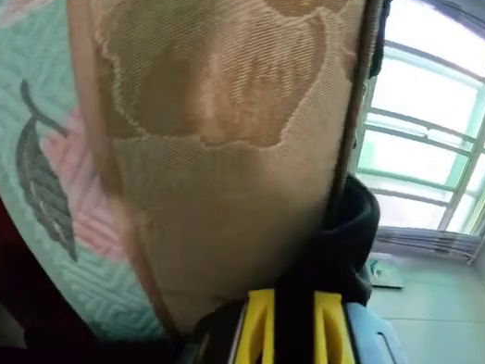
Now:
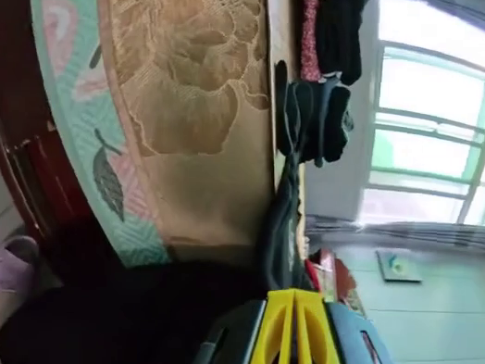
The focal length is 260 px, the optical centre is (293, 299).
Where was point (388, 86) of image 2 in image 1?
[381, 87]
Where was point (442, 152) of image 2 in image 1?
[427, 157]
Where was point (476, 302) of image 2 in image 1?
[455, 310]
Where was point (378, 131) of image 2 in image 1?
[367, 132]
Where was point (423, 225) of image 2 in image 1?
[405, 230]
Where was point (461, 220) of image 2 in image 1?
[443, 227]
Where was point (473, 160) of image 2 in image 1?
[459, 168]
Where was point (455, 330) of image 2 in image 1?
[434, 338]
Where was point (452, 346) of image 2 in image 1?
[430, 355]
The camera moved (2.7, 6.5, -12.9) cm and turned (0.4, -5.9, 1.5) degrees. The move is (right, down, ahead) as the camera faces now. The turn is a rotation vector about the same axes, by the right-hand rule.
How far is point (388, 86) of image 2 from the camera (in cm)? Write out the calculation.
In image 1: (381, 87)
Lens distortion: too large to triangulate
Depth ≈ 209.0 cm
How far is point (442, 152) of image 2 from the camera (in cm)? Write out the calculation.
In image 1: (427, 157)
Lens distortion: too large to triangulate
Depth ≈ 259.2 cm
